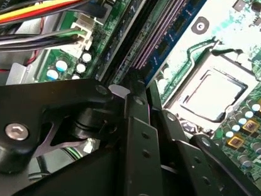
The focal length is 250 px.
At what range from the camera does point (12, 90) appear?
3.36 inches

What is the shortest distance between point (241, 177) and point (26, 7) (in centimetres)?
11.8

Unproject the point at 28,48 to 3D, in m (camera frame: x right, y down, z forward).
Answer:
(-0.050, -0.024, 0.120)

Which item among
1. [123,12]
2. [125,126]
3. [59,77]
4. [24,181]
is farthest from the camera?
[59,77]

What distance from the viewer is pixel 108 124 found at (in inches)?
4.45

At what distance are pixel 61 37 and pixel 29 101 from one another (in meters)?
0.056

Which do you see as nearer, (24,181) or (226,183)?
(24,181)

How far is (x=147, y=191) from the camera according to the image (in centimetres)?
7.1

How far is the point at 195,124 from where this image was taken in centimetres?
20.0

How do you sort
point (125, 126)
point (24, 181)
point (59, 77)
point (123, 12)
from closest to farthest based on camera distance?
point (24, 181)
point (125, 126)
point (123, 12)
point (59, 77)

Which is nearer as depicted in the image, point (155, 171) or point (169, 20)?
point (155, 171)

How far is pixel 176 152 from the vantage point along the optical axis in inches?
4.00

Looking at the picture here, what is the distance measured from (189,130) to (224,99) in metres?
0.036

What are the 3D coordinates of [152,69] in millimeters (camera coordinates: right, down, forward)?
(14, -18, 159)

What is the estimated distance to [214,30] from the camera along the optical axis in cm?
16.6

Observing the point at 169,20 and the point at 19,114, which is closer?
the point at 19,114

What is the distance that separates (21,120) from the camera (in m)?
0.076

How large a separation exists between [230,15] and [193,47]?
0.029m

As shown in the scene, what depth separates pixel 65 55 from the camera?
170 millimetres

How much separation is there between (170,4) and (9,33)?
0.092 m

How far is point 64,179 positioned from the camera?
0.231ft

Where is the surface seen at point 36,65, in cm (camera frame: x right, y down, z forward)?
(-7.0, -2.4, 18.3)
